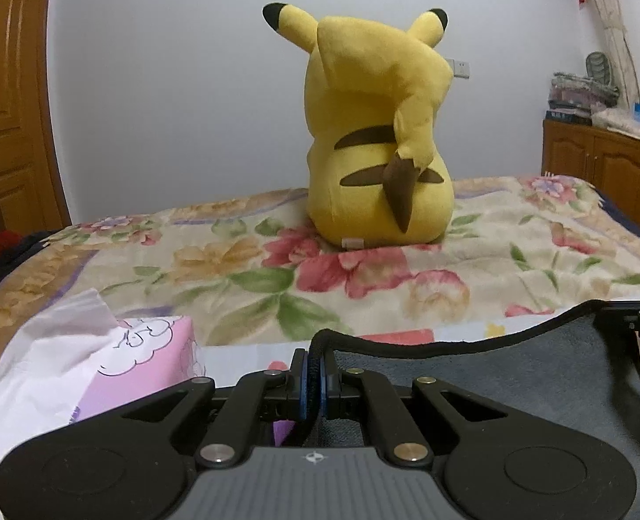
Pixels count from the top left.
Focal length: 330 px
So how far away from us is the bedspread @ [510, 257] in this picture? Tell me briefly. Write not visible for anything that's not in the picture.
It's roughly 41.5 centimeters from the lens.
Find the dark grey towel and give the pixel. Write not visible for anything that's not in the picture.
[510, 371]
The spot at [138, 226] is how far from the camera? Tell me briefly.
59.7 centimeters from the camera.
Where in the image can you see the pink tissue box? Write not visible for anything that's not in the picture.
[128, 371]
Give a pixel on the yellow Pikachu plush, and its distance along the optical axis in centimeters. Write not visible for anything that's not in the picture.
[374, 151], 42.0 centimeters
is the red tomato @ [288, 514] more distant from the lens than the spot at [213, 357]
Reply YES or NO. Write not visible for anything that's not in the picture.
not visible
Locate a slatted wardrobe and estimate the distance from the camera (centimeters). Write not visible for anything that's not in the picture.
not visible
